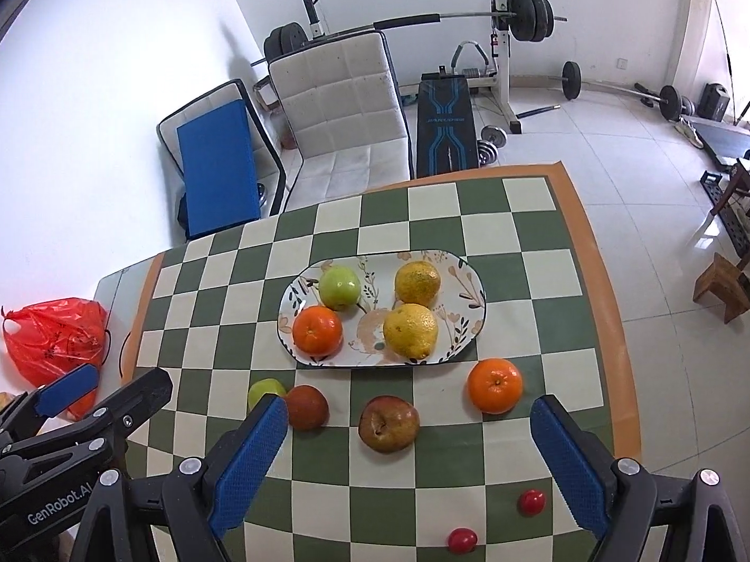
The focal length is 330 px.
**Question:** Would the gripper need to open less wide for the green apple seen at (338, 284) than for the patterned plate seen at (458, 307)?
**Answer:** Yes.

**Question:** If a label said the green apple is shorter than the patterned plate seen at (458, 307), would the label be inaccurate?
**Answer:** No.

